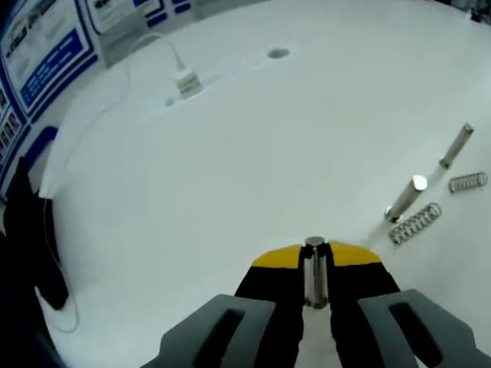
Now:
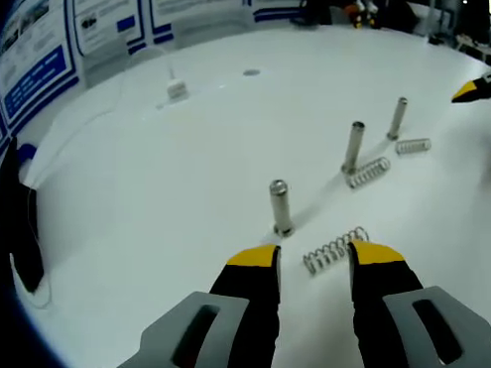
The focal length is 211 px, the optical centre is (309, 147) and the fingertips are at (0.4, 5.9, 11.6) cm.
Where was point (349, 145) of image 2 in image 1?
[401, 196]
